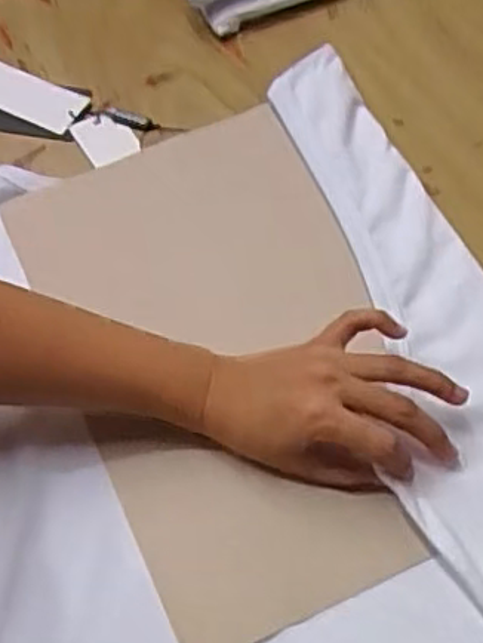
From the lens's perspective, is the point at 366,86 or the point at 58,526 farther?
the point at 366,86

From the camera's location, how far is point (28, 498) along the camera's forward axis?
47.4 cm

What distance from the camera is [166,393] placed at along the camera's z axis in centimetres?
46.4

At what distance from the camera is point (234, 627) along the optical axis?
1.437 ft

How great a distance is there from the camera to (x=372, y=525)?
18.21 inches

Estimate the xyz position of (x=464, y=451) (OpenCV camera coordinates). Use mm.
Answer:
(120, 70, 477)

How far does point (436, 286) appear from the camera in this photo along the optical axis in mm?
535

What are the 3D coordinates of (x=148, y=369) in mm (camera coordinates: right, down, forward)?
(-49, 26, 463)

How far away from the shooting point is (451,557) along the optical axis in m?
0.448

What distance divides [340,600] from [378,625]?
0.072 feet

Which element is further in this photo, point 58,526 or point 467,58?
point 467,58

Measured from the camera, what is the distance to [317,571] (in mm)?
451

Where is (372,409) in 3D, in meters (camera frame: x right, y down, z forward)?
(0.066, 0.045, 0.447)

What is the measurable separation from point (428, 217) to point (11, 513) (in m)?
0.310

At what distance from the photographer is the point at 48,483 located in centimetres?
47.9

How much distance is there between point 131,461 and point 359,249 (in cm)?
19.6

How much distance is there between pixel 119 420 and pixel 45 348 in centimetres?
6.7

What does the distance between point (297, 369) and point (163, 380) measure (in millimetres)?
70

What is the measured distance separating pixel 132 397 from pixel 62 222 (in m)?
0.176

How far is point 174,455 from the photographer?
0.487 meters

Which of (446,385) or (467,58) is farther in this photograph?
(467,58)
